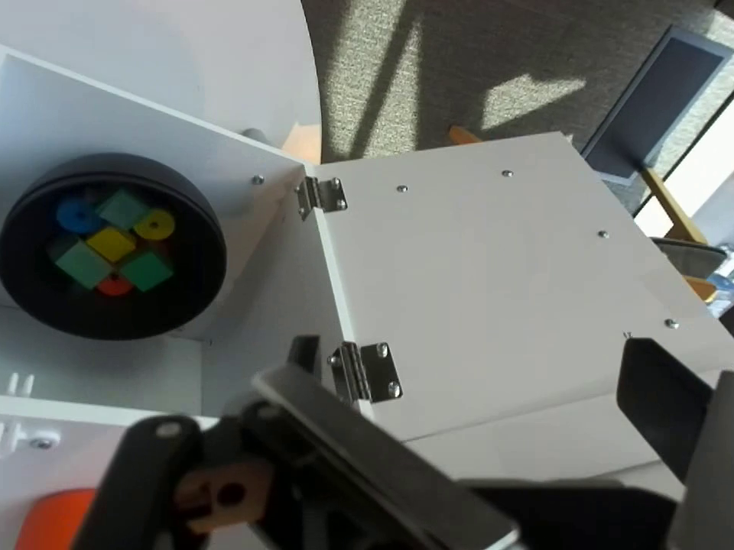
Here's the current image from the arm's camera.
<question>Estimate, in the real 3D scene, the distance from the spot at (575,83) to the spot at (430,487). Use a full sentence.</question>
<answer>The direct distance between the spot at (575,83) and the spot at (430,487) works out to 149.7 centimeters.</answer>
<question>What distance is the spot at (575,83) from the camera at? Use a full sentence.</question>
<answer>Measured from the camera, the spot at (575,83) is 139.6 centimeters away.</answer>
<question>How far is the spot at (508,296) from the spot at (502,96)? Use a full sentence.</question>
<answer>In the real scene, the spot at (508,296) and the spot at (502,96) are separated by 111.6 centimeters, point to point.</answer>
